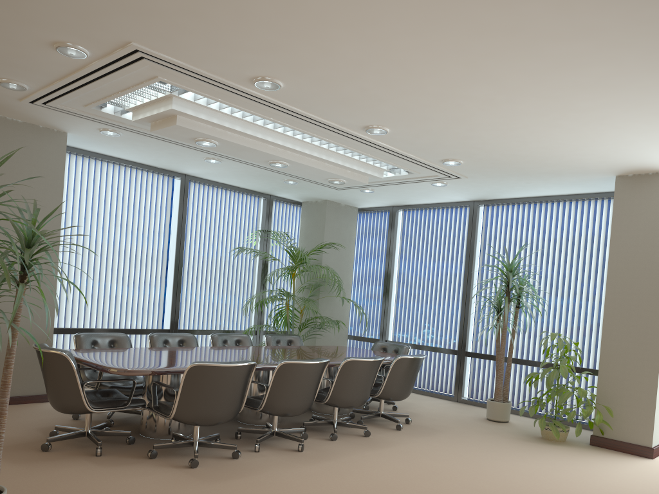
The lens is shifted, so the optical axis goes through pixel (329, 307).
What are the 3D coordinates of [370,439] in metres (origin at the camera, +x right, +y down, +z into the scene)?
(0.42, 1.37, 5.89)

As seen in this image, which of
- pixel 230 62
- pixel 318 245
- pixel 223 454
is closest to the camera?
pixel 230 62

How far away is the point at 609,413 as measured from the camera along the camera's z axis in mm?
6295

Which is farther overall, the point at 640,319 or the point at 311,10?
the point at 640,319

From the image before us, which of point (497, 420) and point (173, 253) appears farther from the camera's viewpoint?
point (173, 253)

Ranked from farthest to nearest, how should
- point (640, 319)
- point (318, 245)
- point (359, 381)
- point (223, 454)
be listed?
point (318, 245)
point (640, 319)
point (359, 381)
point (223, 454)

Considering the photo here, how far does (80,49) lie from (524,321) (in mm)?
6403

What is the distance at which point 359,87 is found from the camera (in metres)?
4.30

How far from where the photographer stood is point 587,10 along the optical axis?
2.97 metres

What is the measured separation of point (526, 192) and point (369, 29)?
192 inches

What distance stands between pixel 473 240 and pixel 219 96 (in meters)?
4.90

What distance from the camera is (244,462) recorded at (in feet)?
15.6

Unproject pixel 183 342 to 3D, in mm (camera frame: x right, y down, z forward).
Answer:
(-1755, 424, 6832)

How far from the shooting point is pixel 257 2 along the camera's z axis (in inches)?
124

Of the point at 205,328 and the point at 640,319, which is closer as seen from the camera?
the point at 640,319

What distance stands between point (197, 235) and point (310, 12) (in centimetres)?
569

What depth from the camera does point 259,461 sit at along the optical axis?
481cm

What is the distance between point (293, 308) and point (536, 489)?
16.3ft

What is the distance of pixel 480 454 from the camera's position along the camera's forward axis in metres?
5.62

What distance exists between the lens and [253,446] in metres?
5.28

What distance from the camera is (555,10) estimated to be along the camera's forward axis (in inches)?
118

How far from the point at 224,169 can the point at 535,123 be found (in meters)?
4.28

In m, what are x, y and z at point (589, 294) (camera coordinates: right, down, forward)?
(3.41, -0.17, 7.46)
